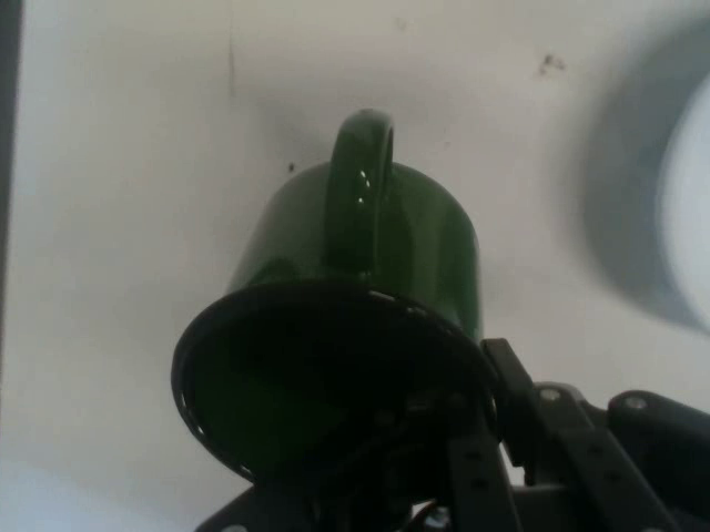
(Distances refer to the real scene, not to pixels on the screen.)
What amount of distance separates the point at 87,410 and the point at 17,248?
110 millimetres

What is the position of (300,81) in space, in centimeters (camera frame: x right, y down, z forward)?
(-2.7, -8.8, 32.1)

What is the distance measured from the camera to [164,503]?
43.6 centimetres

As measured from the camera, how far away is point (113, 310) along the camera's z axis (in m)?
0.395

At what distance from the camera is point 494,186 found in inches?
12.28

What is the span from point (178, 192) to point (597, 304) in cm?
22.0

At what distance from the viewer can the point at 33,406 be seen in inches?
17.23

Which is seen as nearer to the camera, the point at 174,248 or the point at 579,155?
the point at 579,155

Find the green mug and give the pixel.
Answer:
[366, 267]

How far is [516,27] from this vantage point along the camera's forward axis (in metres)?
0.288

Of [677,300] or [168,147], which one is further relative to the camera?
[168,147]

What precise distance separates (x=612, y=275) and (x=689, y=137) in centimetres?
9.5

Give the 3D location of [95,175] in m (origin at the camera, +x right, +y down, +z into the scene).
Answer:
(-0.142, -0.049, 0.368)

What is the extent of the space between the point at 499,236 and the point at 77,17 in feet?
0.777

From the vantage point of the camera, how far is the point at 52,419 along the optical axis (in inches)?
17.22

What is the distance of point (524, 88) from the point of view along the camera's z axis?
0.969 ft

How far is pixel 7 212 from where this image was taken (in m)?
0.391

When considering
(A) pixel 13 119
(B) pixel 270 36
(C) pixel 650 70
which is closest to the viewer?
(C) pixel 650 70
